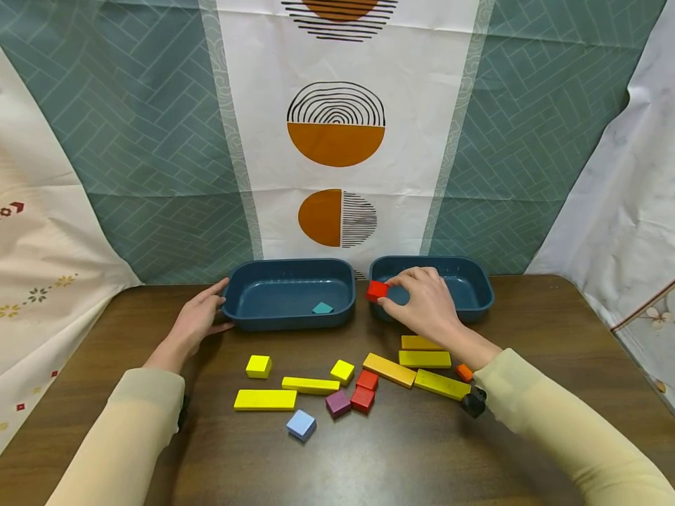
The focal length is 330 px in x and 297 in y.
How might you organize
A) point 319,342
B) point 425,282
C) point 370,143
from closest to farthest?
point 425,282 → point 370,143 → point 319,342

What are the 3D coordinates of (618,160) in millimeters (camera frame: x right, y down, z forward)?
(526, -194, 561)

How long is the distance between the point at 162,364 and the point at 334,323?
0.28 metres

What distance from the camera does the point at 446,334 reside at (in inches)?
17.32

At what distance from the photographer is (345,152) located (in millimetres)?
558

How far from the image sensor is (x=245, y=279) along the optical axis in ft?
2.40

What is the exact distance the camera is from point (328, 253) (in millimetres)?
713

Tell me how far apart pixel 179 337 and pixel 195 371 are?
101mm

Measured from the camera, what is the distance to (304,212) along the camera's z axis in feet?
2.12

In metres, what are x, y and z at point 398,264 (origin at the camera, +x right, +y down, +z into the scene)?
(0.132, 0.027, 0.707)

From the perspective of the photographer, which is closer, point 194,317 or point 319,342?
point 194,317

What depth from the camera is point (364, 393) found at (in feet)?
1.69

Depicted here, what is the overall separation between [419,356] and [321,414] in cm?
18.9

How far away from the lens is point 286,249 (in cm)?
70.5

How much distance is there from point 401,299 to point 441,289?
0.07 metres

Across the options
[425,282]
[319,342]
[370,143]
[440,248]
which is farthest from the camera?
[440,248]

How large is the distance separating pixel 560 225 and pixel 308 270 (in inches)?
21.74

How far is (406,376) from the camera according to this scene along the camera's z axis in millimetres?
544

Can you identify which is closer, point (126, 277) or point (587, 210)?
point (587, 210)

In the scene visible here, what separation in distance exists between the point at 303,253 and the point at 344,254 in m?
0.08

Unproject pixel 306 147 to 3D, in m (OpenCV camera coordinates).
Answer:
(-0.050, -0.191, 0.553)

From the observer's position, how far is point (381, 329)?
2.087 feet
